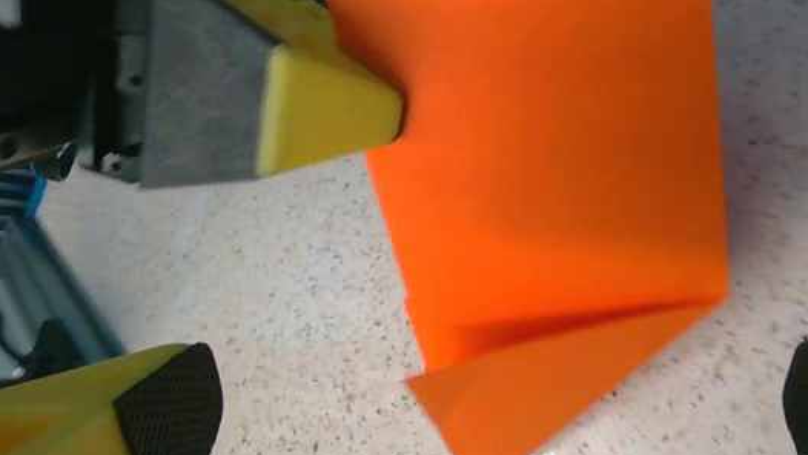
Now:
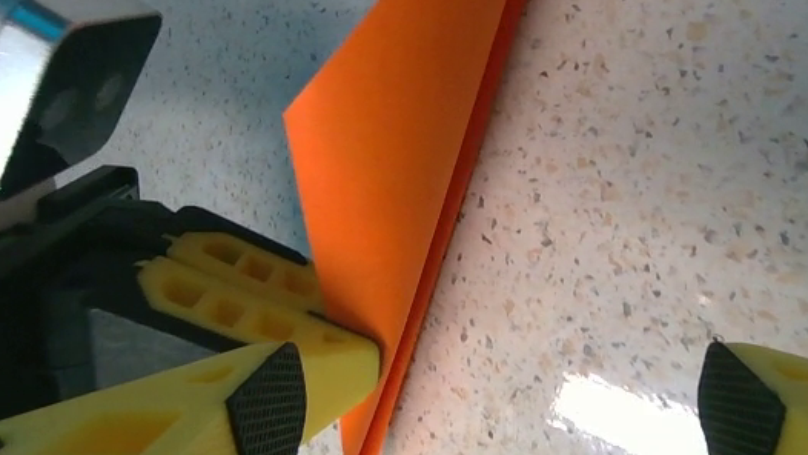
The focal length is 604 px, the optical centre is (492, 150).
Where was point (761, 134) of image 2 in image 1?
out of view
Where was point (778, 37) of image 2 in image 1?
out of view
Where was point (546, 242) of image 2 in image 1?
hidden
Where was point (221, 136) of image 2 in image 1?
hidden
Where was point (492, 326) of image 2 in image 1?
hidden
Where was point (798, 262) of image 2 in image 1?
out of view
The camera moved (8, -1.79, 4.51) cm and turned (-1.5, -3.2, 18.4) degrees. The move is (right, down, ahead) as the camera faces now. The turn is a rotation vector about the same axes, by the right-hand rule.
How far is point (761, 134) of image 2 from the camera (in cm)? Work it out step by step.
Match in image 1: out of view, so can't triangulate
Estimated depth ≈ 11.7 cm
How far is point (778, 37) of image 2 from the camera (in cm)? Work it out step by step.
Match in image 1: out of view, so can't triangulate
Estimated depth ≈ 11.5 cm
